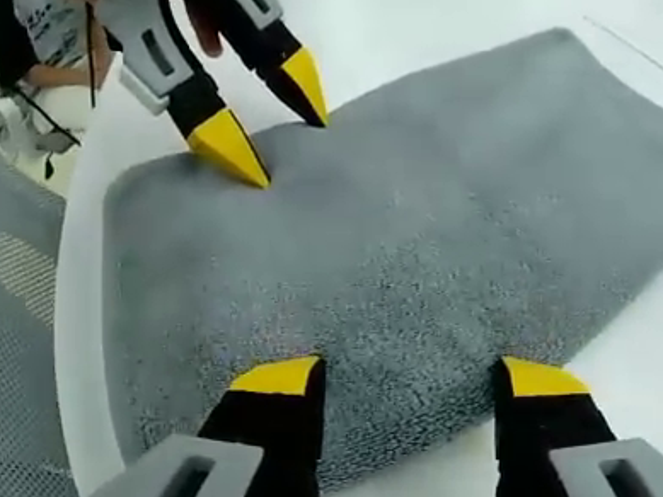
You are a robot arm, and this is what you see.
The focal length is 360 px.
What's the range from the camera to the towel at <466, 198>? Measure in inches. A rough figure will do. 6 in.
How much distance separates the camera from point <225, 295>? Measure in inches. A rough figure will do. 6 in.
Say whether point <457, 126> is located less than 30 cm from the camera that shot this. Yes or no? Yes.
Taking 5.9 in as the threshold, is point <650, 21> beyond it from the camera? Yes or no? Yes.
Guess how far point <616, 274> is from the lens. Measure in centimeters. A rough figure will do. 12 cm.
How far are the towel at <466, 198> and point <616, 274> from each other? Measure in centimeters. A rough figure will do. 8 cm.
